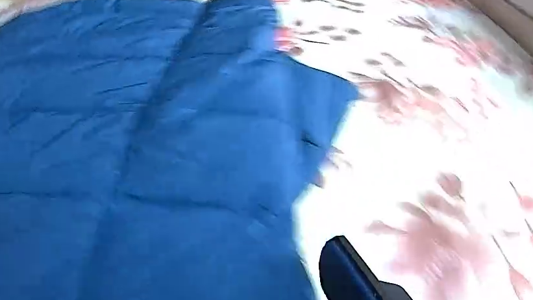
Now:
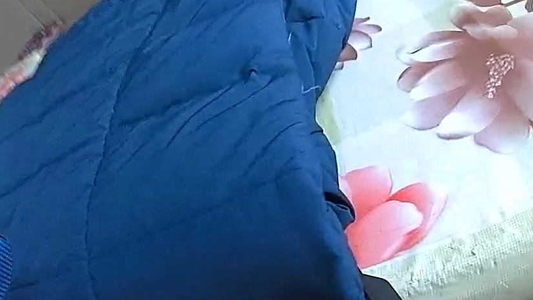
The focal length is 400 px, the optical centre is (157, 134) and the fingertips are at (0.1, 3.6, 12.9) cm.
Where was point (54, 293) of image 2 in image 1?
out of view
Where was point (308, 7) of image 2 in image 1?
[312, 132]
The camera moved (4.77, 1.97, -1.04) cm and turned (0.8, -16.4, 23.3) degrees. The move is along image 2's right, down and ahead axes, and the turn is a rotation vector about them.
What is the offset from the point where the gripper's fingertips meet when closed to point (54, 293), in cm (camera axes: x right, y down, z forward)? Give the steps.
Match in image 1: out of view, so can't triangulate
Depth ≈ 13.4 cm
Right of the camera ≈ -3.7 cm
Down from the camera ≈ 5.8 cm
From the fingertips = (right, down, depth) - fingertips = (-3.7, 5.8, 13.4) - (0.1, 3.6, 12.9) = (-3.8, 2.2, 0.5) cm
Between the fingers? no
